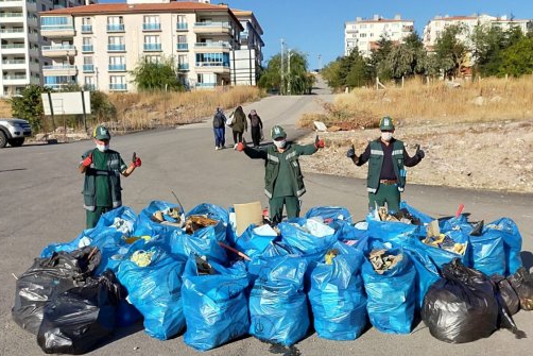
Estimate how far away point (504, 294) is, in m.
4.902
